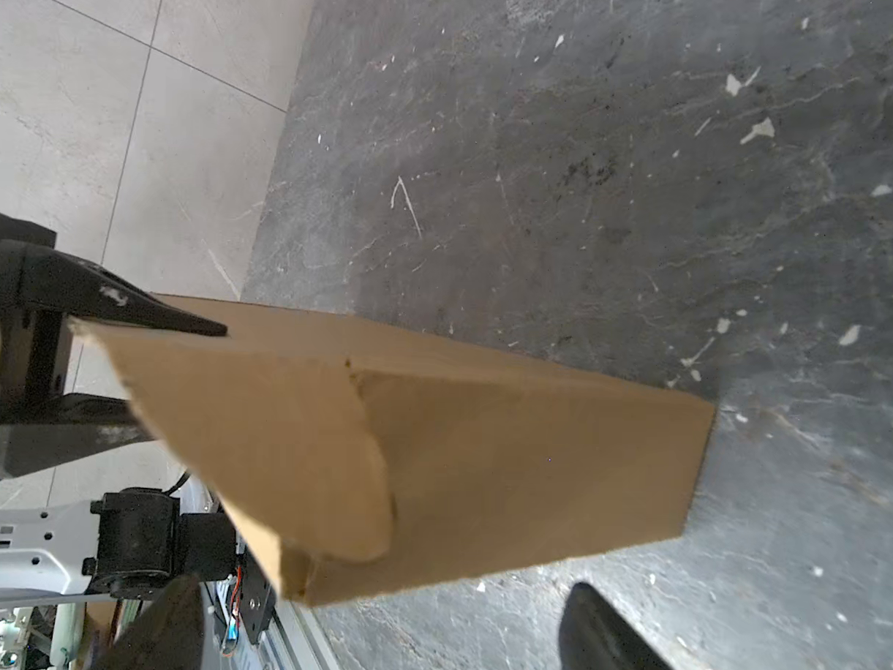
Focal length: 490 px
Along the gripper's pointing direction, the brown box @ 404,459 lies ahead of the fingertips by 0.022 m.
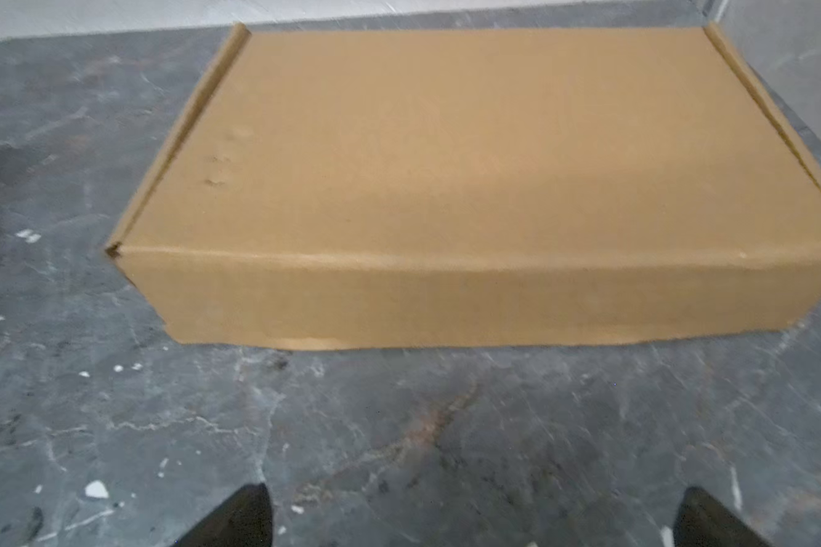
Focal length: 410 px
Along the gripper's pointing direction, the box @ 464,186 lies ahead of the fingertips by 0.101 m.
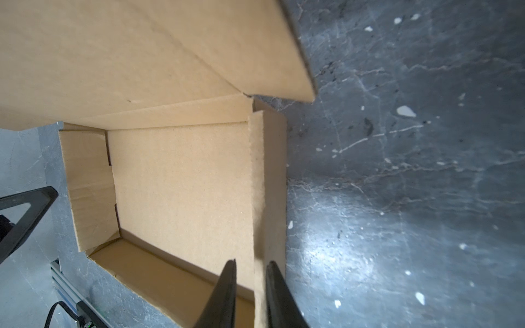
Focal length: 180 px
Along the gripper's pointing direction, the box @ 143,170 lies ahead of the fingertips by 0.143 m.
